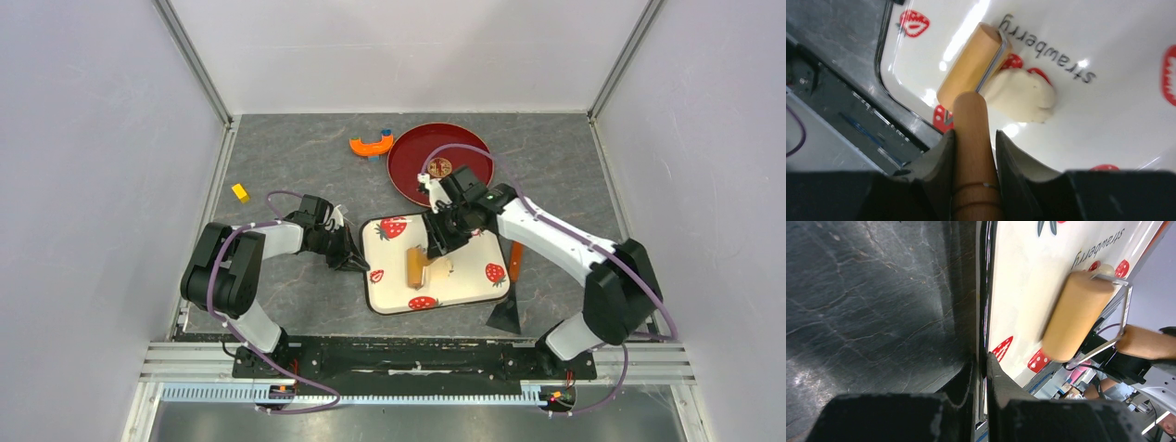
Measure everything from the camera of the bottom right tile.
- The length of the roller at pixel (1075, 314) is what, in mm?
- roughly 98 mm
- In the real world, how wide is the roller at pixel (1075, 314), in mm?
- roughly 41 mm
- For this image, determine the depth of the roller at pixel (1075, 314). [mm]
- roughly 187 mm
